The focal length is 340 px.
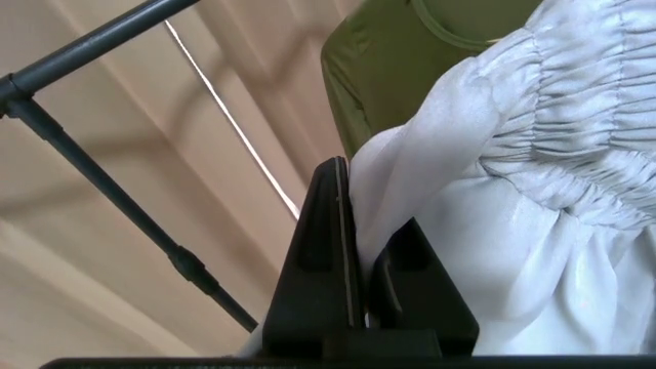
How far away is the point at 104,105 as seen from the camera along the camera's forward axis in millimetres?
537

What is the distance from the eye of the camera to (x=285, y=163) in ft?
2.236

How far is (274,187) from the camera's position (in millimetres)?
725

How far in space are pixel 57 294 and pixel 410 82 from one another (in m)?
0.852

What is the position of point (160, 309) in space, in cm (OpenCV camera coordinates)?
(-40.2, 30.2, 81.7)

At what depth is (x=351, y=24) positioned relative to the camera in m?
0.581

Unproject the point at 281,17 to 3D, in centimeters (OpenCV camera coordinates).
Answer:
(-7.3, -28.9, 56.9)

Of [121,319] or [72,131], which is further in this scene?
[121,319]

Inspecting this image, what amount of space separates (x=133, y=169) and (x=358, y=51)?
0.458 meters

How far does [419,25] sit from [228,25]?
296mm

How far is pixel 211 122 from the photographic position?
62.7 cm

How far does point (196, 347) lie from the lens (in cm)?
92.0

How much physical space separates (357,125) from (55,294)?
2.427ft

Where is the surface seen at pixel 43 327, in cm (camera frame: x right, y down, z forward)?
(-63.4, 32.0, 75.0)

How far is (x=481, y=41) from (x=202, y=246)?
0.655 m

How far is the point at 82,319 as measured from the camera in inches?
30.23

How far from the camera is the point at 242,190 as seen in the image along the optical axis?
0.714m

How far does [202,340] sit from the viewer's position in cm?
91.4

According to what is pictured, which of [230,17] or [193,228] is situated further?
[193,228]

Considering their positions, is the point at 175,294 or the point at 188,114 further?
the point at 175,294

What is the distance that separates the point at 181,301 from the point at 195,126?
0.461 metres
